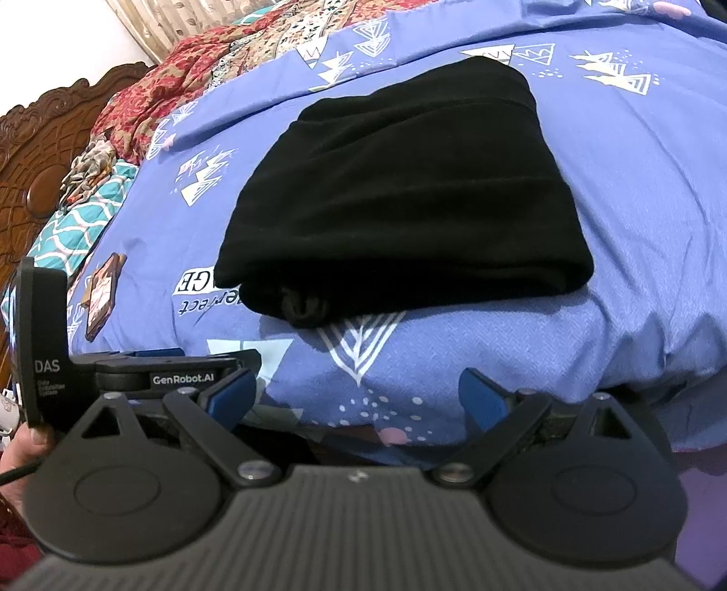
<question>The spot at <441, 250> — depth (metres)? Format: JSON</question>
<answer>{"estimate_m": 0.163}</answer>
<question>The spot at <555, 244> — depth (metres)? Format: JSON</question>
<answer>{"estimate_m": 0.146}</answer>
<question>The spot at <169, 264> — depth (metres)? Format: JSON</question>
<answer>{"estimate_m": 0.383}</answer>
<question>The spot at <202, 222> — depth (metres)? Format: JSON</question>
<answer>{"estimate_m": 0.410}</answer>
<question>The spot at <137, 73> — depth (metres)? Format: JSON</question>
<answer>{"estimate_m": 1.097}</answer>
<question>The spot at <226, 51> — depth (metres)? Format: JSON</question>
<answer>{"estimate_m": 0.753}</answer>
